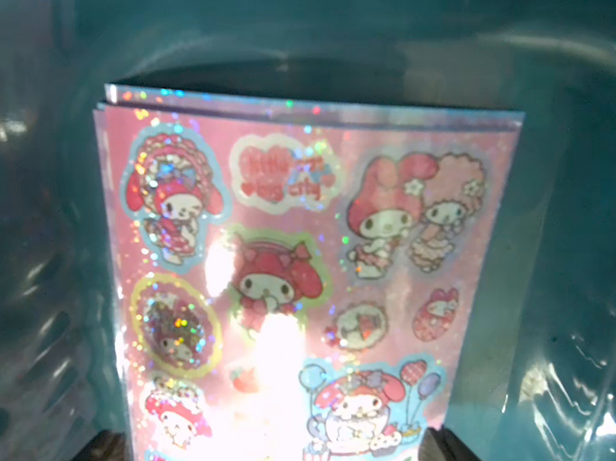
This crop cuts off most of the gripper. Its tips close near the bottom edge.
1. Say the move that gets the fingers lined up with the pink cartoon sticker sheet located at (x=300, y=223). (in cm) Use signs: + is right and up.
[0.7, 4.8]
2. How far past the fingertips, in the pointing direction, is the pink cartoon sticker sheet? (in cm)
1.9
